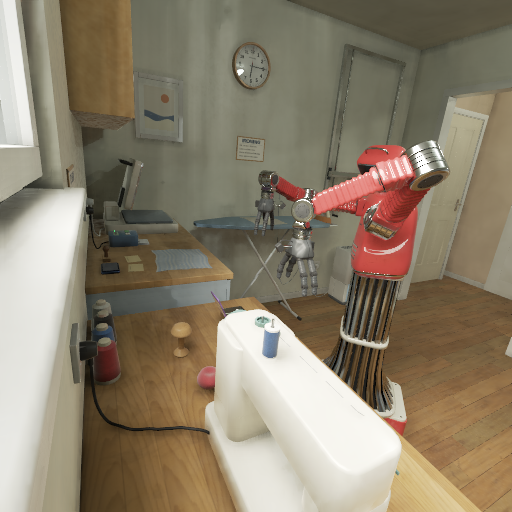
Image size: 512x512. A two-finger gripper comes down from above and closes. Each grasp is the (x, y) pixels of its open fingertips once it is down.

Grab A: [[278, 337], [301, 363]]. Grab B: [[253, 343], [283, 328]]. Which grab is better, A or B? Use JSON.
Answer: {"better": "B", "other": "finger_hits_object"}

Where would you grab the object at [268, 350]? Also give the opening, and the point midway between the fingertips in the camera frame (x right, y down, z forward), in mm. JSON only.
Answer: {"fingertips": [[257, 335], [286, 339]], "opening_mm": 46, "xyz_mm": [25, 129, 483]}

